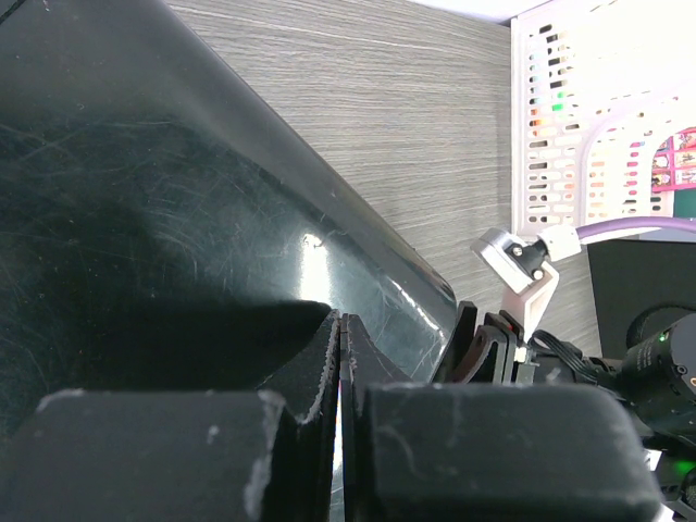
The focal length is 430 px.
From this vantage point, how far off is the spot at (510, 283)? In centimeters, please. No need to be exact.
26 cm.
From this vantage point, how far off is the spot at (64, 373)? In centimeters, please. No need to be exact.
10 cm.
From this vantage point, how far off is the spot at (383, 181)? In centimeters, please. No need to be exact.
37 cm.
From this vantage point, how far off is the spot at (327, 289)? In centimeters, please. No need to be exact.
14 cm.
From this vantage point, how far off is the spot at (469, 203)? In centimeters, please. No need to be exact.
45 cm.
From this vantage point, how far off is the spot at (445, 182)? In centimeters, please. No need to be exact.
42 cm.
